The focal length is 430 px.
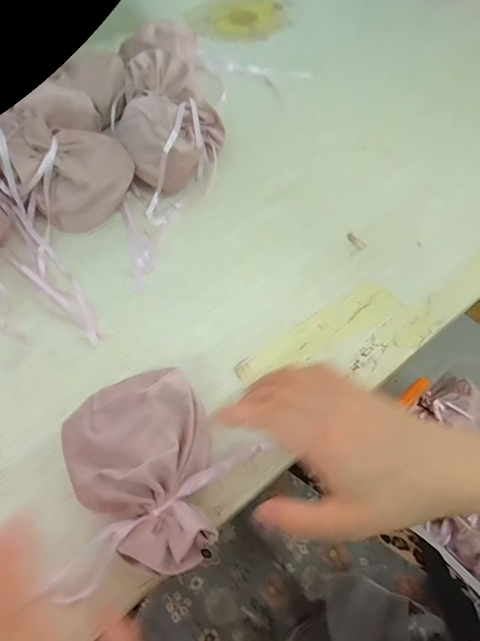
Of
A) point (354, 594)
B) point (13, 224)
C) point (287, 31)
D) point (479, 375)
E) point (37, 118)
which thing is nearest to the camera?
point (354, 594)

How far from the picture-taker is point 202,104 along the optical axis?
0.504 m

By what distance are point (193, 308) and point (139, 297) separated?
0.056 meters

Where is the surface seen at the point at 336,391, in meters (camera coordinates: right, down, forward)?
(0.064, 0.046, 0.279)

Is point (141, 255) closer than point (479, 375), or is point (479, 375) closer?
point (141, 255)

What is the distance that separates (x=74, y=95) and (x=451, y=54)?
2.321 ft

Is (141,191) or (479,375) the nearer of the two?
(141,191)

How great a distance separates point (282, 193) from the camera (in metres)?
0.503

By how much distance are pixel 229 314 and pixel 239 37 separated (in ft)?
1.845

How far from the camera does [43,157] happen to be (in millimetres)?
425

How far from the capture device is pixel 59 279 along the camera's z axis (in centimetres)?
43.5

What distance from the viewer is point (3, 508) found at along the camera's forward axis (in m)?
0.325

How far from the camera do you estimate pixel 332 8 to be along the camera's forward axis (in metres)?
0.767

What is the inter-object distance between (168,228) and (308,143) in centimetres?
23.5

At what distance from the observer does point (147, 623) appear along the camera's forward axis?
44.4 cm

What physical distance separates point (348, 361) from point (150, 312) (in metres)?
0.195

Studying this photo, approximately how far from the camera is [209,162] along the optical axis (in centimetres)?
51.2

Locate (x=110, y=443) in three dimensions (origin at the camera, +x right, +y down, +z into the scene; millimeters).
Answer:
(-87, 82, 286)

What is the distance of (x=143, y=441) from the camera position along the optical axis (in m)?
0.291

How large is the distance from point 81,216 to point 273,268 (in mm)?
211

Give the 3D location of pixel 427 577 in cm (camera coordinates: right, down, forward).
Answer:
(20.5, 28.2, 46.8)

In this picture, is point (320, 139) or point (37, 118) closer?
point (37, 118)

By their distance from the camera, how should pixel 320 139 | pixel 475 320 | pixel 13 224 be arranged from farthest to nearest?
1. pixel 475 320
2. pixel 320 139
3. pixel 13 224
